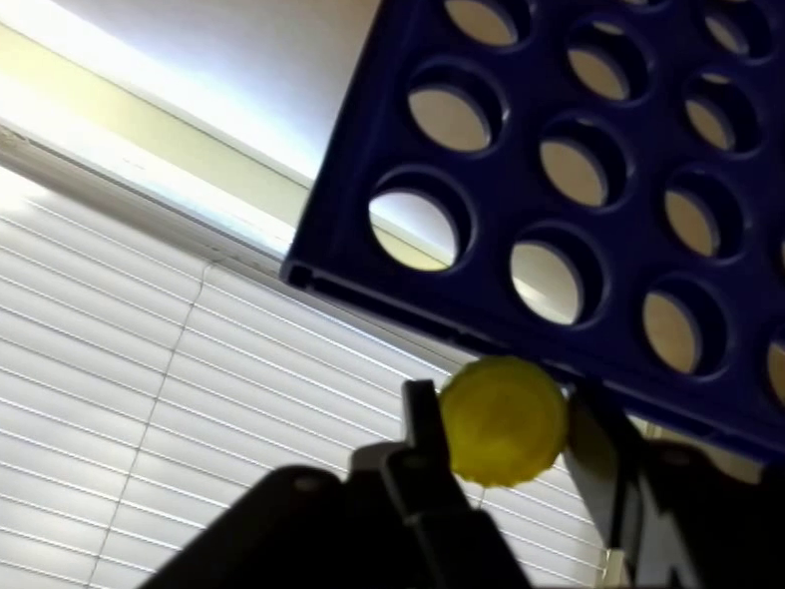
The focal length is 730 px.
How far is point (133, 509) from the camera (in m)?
0.56
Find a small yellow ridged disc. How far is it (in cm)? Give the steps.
Pixel: (501, 397)
Opposite edges: (492, 357), (518, 483)
Span in pixels = √((518 − 492)² + (483 − 357)²) = 129 px
True span ≈ 2.7 cm
Distance from the camera = focal length × true span / span in pixels = 730 × 2.7 / 129 = 15.3 cm
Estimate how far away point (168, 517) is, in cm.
57.6
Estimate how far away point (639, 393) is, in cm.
15.9
